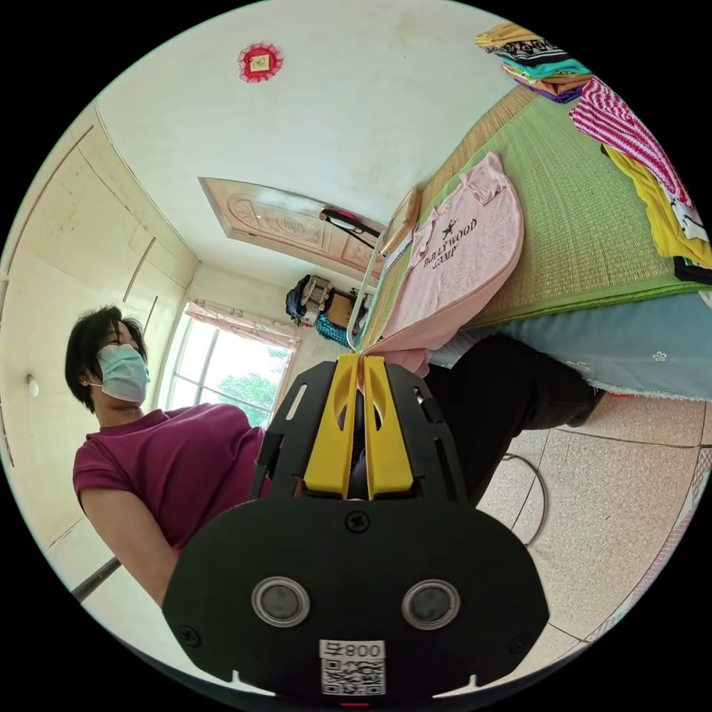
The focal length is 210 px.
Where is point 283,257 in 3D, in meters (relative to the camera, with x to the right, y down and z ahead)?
(-0.940, -1.326, 2.375)

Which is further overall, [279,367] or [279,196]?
[279,367]

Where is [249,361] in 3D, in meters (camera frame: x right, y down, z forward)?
(-1.782, -0.007, 3.187)

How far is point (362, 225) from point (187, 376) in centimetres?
375.9

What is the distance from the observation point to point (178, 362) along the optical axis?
9.806 feet

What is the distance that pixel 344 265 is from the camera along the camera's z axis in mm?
2387

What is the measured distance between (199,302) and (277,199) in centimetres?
235.1

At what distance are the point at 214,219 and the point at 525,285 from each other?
287.6cm

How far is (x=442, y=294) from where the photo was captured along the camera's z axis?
0.541m

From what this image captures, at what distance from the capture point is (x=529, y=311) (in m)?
0.254

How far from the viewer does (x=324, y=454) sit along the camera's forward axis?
0.068 meters

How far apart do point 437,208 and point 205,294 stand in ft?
11.969

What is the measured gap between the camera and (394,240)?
1.091 metres

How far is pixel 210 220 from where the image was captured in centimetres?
175.1

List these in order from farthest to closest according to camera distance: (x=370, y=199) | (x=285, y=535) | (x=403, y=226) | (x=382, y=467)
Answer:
(x=370, y=199) → (x=403, y=226) → (x=382, y=467) → (x=285, y=535)

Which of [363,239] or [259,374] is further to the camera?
[259,374]

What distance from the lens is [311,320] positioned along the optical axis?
2771 millimetres

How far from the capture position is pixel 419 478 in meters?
0.061

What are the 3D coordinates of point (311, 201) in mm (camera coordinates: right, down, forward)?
(-398, -1380, 1459)

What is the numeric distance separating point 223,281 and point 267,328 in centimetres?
120.2

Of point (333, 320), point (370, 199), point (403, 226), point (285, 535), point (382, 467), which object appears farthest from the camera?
point (333, 320)

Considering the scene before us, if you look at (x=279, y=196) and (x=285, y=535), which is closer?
(x=285, y=535)

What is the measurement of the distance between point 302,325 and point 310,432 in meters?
3.147
